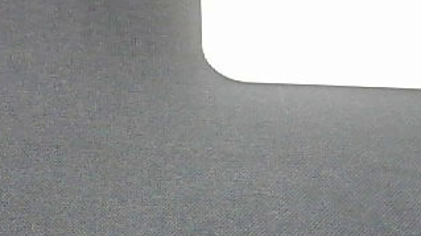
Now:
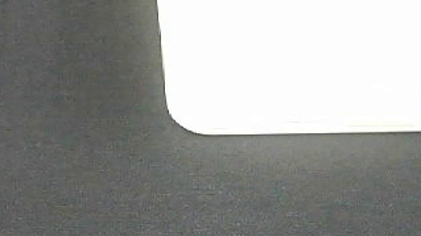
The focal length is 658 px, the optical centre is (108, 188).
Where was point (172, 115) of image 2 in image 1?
[206, 58]
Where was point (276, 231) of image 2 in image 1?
[308, 189]
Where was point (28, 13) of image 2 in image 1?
out of view
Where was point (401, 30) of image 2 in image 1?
out of view
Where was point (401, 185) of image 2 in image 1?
out of view
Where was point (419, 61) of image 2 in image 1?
out of view
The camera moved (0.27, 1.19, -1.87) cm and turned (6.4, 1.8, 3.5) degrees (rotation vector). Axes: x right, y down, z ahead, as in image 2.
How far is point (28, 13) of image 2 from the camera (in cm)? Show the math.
Same point in image 1: out of view, so can't triangulate
Estimated depth: about 58.9 cm
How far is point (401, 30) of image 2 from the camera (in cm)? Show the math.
Same point in image 1: out of view, so can't triangulate
Estimated depth: about 40.3 cm
